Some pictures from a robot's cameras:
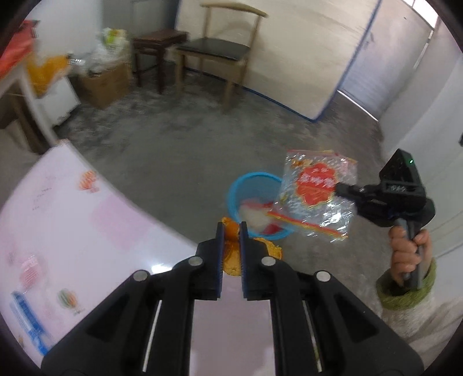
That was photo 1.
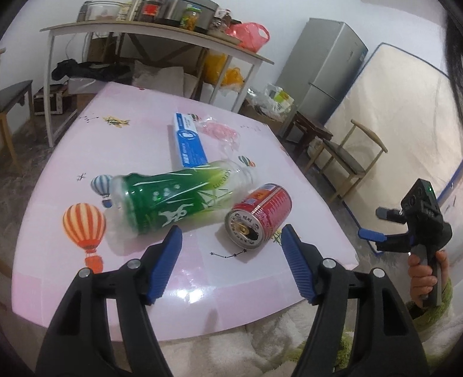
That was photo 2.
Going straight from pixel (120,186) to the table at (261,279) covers 8 in.
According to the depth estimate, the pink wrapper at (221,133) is 17 in from the camera.
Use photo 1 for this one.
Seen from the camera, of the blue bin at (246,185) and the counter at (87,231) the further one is the blue bin.
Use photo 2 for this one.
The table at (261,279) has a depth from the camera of 8 in.
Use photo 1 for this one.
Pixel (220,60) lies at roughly 31 in from the camera.
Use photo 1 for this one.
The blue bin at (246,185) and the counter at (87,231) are 21 in apart.
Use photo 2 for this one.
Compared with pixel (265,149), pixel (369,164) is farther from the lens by 33 in.
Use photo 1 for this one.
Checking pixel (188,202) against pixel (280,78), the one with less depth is pixel (188,202).
